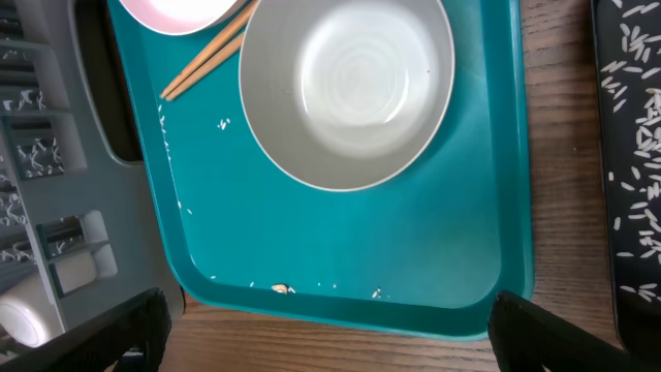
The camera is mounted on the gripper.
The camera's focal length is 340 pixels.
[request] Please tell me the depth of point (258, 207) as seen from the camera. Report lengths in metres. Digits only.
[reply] 0.273
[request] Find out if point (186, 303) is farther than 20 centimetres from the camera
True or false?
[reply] true
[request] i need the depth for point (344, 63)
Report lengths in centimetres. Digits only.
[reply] 21.3
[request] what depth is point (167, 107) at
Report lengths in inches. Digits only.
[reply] 11.7
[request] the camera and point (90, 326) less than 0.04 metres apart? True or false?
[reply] false
